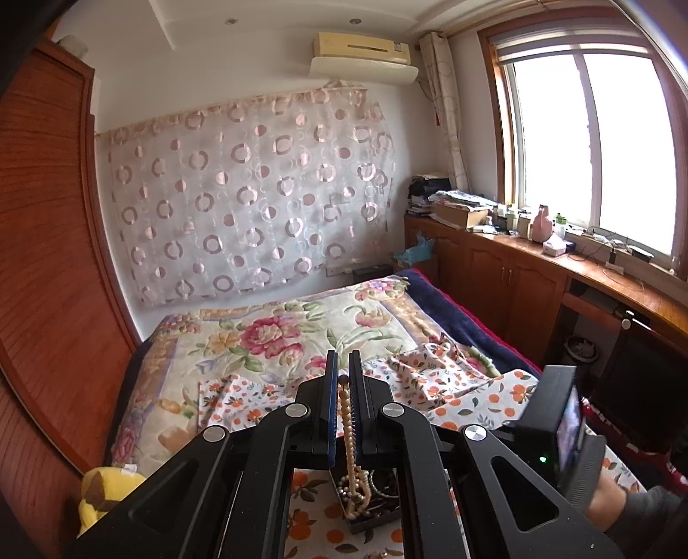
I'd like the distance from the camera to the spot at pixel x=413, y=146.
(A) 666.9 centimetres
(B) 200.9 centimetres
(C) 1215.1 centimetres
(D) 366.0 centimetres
(B) 200.9 centimetres
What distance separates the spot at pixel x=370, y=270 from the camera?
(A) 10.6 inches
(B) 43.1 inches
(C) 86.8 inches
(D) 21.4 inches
(C) 86.8 inches
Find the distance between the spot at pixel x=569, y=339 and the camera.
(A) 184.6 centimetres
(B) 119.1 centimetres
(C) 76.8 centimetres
(B) 119.1 centimetres
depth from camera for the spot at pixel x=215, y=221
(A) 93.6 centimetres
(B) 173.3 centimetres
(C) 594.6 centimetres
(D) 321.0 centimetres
(B) 173.3 centimetres
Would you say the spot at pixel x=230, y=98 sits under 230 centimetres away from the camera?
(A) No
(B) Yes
(B) Yes
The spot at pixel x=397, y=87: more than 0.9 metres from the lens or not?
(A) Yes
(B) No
(A) Yes
